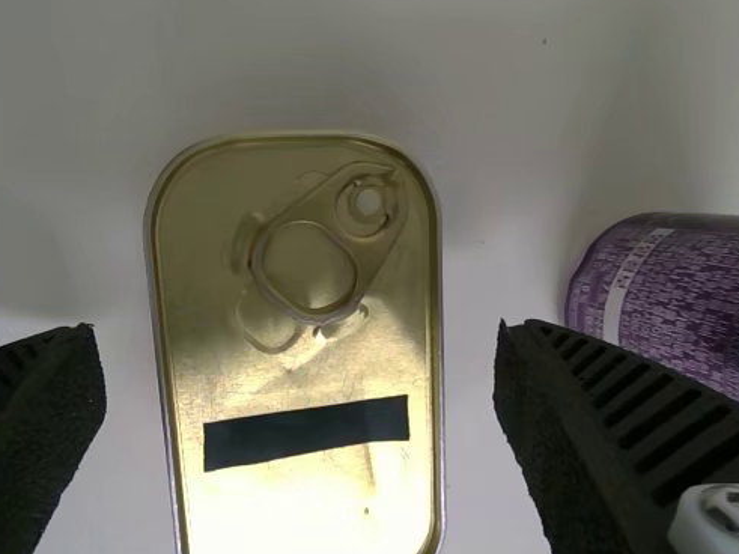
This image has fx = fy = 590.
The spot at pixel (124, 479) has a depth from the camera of 5.9 in.
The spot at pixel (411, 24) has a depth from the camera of 6.1 in.
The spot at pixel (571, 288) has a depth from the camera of 7.1 in.
